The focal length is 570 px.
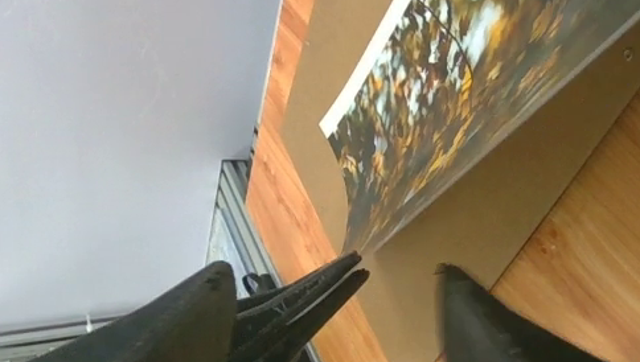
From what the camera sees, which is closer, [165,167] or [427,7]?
[427,7]

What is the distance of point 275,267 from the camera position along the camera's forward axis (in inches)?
25.44

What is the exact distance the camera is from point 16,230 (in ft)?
2.49

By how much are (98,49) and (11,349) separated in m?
0.47

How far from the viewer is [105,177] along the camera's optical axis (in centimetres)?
76.2

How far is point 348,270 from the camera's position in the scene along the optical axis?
0.20 m

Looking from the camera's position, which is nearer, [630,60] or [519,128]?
[630,60]

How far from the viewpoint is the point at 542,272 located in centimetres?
29.2

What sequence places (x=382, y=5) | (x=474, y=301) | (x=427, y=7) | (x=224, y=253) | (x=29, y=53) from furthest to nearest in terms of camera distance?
1. (x=224, y=253)
2. (x=29, y=53)
3. (x=382, y=5)
4. (x=427, y=7)
5. (x=474, y=301)

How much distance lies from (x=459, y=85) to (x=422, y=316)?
162 millimetres

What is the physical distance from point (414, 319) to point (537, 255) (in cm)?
12.8

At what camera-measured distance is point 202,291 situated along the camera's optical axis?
12.0 cm

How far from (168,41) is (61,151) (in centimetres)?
19.2

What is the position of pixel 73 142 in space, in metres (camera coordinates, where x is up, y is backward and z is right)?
(0.047, -0.717, -0.301)

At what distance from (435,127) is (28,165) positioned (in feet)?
1.83

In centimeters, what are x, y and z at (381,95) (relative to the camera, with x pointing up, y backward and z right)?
(6.2, -41.5, 4.6)

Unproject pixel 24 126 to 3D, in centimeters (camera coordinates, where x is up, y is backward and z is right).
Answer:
(6.3, -68.3, -34.2)

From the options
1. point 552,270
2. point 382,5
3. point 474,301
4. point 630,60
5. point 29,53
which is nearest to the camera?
point 474,301

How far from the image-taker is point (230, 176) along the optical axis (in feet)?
2.61

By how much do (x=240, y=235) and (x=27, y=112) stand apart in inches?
11.34

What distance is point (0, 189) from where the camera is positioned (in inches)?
28.30

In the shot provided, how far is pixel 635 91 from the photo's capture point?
0.24m

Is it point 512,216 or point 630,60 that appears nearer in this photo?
point 630,60
